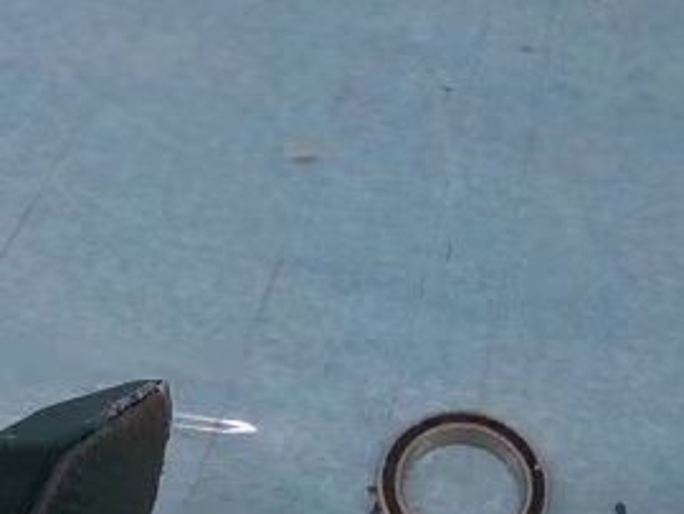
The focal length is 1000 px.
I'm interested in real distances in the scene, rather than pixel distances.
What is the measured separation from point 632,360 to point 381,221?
49 millimetres

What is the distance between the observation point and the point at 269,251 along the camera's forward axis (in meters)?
0.170

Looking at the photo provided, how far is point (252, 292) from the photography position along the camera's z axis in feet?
0.540

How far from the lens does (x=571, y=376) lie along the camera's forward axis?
0.511 feet

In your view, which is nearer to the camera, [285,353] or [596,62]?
[285,353]

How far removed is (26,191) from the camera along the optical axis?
0.584 feet

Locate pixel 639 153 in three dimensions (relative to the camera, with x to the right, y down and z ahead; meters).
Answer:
(0.058, -0.020, 0.191)

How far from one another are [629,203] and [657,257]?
0.044 ft

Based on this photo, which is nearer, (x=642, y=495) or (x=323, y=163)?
(x=642, y=495)

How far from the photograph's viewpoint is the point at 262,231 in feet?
0.567

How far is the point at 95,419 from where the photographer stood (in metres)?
0.086

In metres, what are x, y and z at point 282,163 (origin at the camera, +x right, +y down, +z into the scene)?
(-0.011, -0.017, 0.184)

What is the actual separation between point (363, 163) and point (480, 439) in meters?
0.061

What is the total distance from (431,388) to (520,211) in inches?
1.70

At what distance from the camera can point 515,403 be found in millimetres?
151

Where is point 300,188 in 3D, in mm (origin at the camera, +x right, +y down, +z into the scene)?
(-7, -12, 181)

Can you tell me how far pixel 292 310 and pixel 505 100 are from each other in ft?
0.223

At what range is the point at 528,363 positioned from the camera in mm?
157

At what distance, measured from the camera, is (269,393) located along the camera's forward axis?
152mm

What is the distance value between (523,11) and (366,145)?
57 mm
